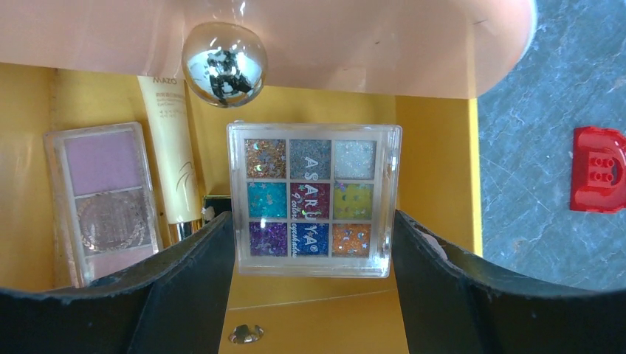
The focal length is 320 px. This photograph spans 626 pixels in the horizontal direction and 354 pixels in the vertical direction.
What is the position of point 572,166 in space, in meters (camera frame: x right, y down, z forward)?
(0.294, -0.013, 0.364)

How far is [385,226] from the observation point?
0.134 metres

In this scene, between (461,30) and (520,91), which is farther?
(520,91)

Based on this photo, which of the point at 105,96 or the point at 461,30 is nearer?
the point at 461,30

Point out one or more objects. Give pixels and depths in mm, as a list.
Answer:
- pale tube (171, 158): 171 mm
- multicolour glitter eyeshadow palette (314, 195): 130 mm
- pink palette (102, 199): 173 mm

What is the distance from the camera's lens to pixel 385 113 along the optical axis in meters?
0.212

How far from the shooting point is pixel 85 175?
0.561 feet

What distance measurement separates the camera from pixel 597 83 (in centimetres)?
37.3

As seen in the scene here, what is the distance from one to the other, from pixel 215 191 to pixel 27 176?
3.48 inches

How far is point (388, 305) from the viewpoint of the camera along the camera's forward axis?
19.1 cm

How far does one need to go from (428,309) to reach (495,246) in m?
0.297

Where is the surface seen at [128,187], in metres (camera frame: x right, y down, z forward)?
(-0.105, 0.005, 0.175)

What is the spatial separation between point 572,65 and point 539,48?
0.158 feet

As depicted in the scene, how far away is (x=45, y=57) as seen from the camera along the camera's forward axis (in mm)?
101

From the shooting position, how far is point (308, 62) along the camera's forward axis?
10.1 cm

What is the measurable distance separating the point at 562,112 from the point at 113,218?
1.463 ft

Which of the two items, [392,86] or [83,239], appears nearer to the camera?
[392,86]

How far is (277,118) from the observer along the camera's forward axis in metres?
0.199
